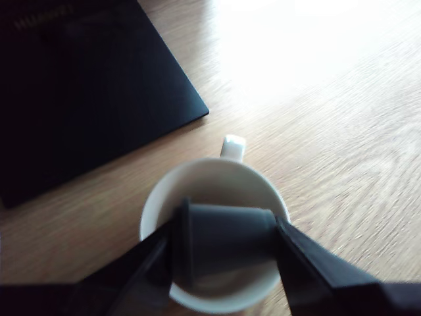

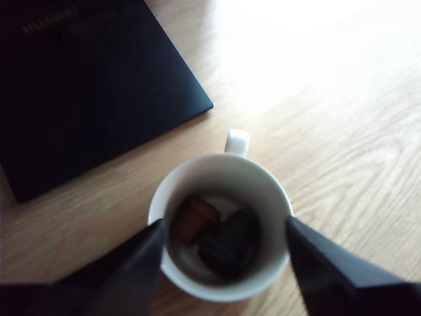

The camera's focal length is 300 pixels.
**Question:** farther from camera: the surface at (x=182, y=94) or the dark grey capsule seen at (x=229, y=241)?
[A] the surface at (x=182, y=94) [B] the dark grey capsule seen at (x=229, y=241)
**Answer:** A

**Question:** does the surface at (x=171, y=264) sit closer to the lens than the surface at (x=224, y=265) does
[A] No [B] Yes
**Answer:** B

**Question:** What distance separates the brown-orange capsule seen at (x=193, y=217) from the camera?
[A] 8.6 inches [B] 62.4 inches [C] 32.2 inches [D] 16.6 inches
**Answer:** A

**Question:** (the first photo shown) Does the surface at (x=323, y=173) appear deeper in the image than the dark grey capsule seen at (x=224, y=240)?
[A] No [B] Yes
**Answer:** B

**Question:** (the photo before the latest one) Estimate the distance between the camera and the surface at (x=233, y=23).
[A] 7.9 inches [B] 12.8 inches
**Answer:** B

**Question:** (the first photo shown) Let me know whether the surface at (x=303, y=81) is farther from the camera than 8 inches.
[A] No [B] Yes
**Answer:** B

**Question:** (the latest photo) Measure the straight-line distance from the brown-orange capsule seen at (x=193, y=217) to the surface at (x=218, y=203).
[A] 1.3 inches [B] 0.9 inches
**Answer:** A

